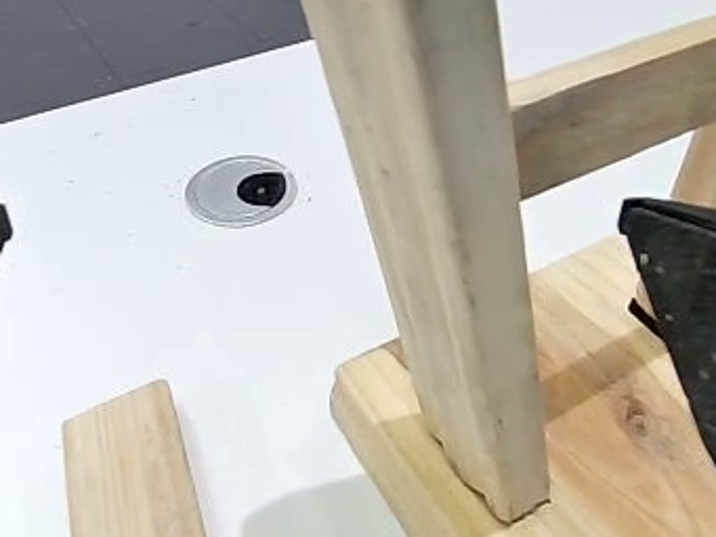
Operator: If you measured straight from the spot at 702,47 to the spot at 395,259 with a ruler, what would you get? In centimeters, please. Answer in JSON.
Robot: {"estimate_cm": 8.9}
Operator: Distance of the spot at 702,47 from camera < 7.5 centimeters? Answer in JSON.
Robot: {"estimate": false}
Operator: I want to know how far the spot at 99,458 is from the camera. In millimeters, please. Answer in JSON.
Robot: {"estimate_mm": 216}
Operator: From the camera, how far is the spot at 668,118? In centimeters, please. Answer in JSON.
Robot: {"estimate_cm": 15.6}
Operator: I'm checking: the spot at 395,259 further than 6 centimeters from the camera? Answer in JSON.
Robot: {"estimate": true}
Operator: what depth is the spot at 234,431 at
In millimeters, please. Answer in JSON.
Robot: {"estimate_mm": 242}
